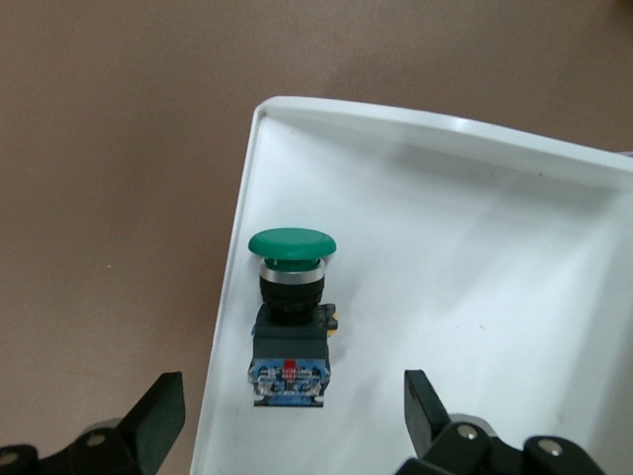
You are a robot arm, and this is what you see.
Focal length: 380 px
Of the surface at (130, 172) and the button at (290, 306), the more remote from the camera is the surface at (130, 172).
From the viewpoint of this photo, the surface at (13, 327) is 0.28m away.
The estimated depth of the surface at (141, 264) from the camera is 0.28m.
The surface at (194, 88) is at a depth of 0.25m.
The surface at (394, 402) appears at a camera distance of 0.20m.
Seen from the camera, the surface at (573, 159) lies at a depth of 0.15m.
